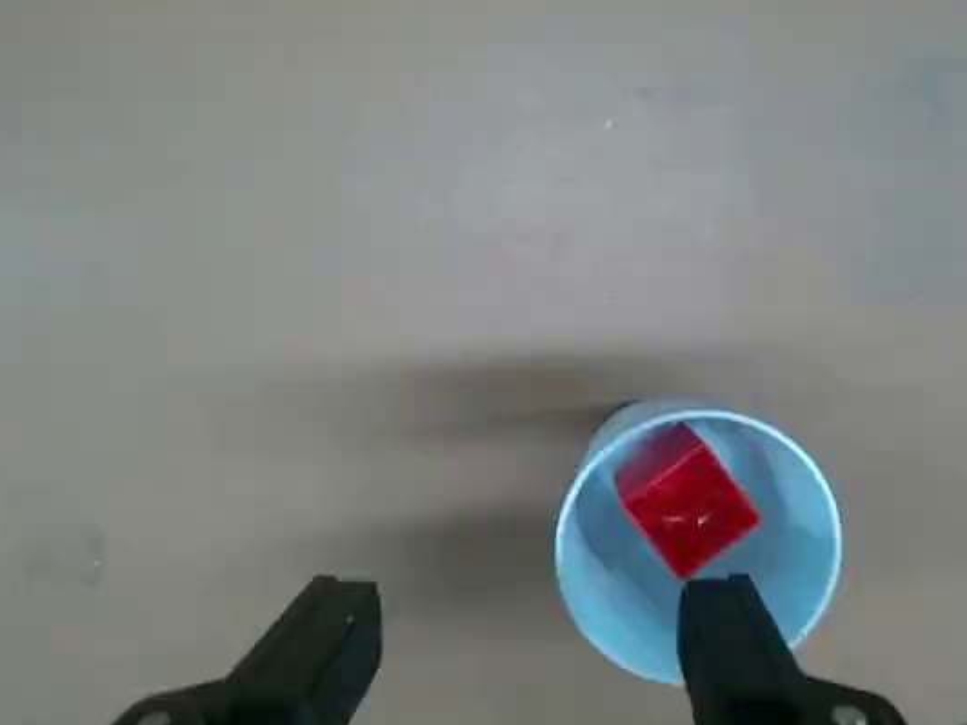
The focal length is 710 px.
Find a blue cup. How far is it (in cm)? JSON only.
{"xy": [620, 591], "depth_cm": 22.2}
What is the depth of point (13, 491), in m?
0.260
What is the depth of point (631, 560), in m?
0.239
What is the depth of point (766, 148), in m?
0.253
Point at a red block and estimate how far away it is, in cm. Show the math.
Location: (680, 498)
Edge pixels: (643, 447), (722, 550)
Span in the image = √((722 - 643)² + (550 - 447)²) = 130 px
Actual span ≈ 3.9 cm
Distance = focal length · actual span / span in the image = 710 · 3.9 / 130 = 21.3 cm
